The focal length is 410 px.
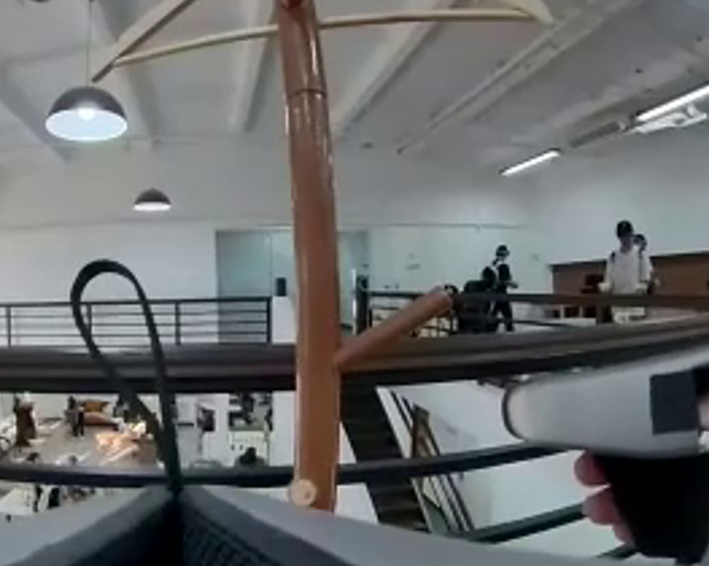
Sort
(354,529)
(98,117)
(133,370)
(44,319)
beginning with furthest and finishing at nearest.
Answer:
(44,319), (98,117), (133,370), (354,529)

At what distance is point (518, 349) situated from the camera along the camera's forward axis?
825mm

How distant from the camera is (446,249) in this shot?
6777mm

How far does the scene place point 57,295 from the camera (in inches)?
194.02

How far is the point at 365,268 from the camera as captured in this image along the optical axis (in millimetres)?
6504

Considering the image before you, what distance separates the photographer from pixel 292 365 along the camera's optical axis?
66.7cm

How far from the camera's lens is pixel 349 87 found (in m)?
5.17

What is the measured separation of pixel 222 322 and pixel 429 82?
4.35 m

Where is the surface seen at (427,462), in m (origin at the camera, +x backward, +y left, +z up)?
(-0.814, -0.157, -0.343)

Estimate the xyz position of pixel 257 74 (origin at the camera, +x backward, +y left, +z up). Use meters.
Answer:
(-4.560, 0.993, 2.513)

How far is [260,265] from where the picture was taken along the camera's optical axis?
627.1cm

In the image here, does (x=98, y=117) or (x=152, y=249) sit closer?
(x=98, y=117)

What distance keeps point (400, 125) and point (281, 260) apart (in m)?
2.70

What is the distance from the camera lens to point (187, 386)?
0.62 m

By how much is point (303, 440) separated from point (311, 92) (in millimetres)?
262

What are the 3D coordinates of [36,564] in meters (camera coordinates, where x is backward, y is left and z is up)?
(-0.047, 0.049, -0.051)

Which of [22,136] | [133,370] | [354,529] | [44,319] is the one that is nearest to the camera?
[354,529]

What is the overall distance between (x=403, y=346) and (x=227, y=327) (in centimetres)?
556.8

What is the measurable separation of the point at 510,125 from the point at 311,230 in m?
6.94

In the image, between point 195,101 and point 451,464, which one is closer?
point 451,464

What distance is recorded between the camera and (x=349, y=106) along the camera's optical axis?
532.2 cm

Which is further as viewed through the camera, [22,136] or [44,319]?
[44,319]

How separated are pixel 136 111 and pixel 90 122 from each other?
2.96 meters
